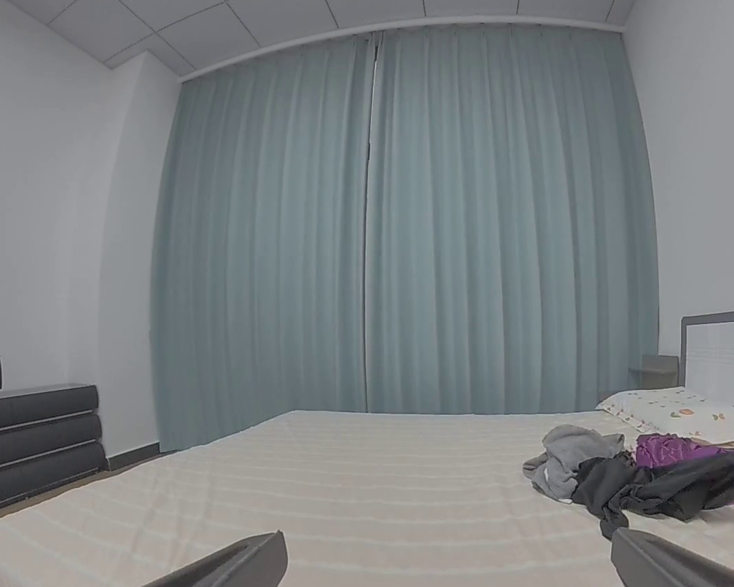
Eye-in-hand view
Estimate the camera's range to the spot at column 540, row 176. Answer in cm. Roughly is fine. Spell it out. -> one hundred eighty-seven centimetres
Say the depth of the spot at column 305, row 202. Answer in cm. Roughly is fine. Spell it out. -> two hundred twenty-four centimetres
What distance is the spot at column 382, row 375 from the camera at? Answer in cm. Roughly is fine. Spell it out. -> one hundred ninety-six centimetres
